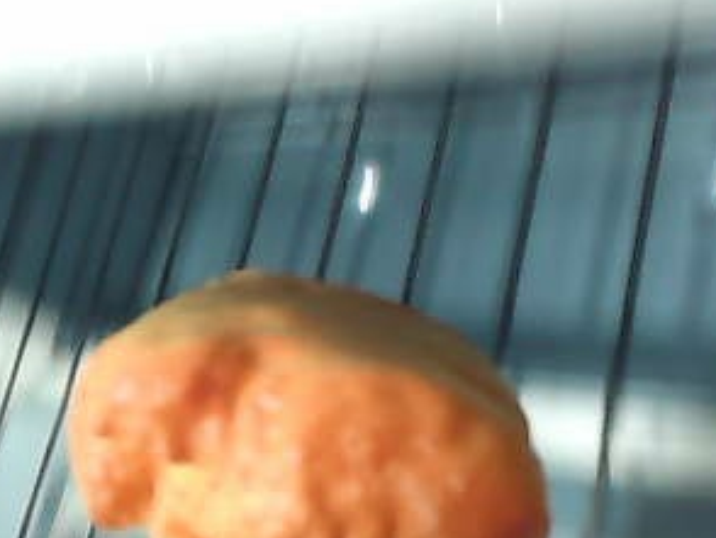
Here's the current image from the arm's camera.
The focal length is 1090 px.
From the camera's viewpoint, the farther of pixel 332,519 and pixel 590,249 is pixel 590,249.
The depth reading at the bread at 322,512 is 0.09 metres.
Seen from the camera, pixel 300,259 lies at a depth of 0.31 metres.
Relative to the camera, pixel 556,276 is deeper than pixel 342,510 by 0.17 metres.
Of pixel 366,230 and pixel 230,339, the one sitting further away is pixel 366,230.
